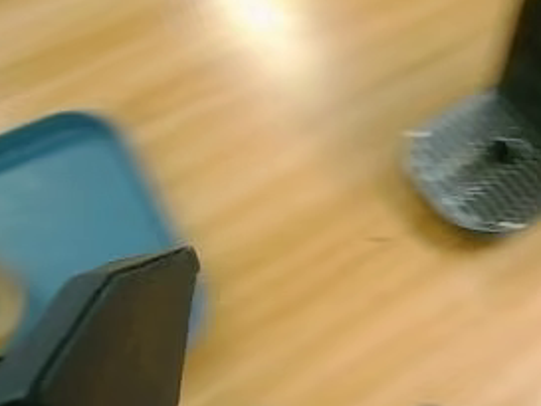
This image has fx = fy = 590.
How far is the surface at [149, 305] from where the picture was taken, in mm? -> 107
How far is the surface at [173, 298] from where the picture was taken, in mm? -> 115
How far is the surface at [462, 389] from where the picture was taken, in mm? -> 276
